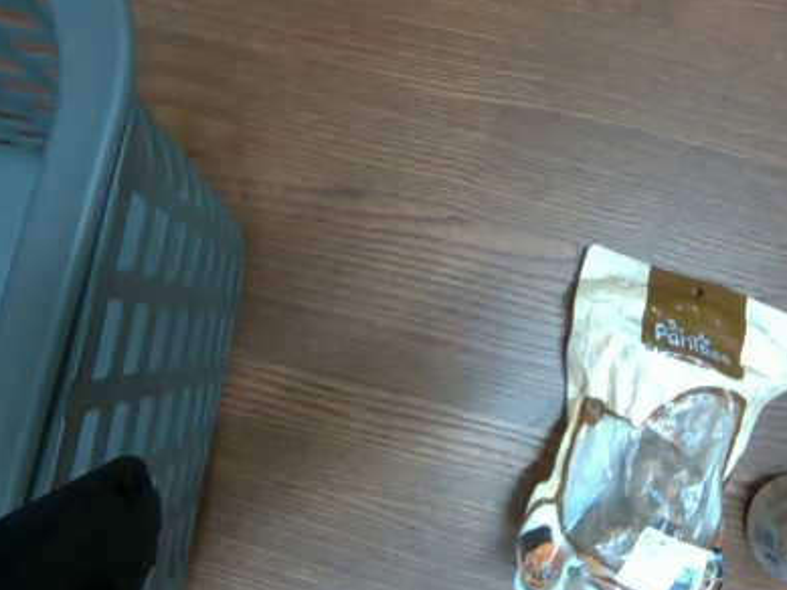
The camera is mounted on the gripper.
fingertip-to-tissue packet located at (678, 352) lateral offset - 12.1cm to the right
the grey slatted basket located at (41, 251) separation from fingertips - 12.3cm
distance camera to the printed barcode located at (684, 584) - 38.7cm
tool-frame up/down offset to the printed barcode located at (684, 584) - 26.9cm down
the printed barcode located at (684, 584) side relative to gripper (left/right) - right
measured depth of the tissue packet located at (678, 352) - 40.5cm
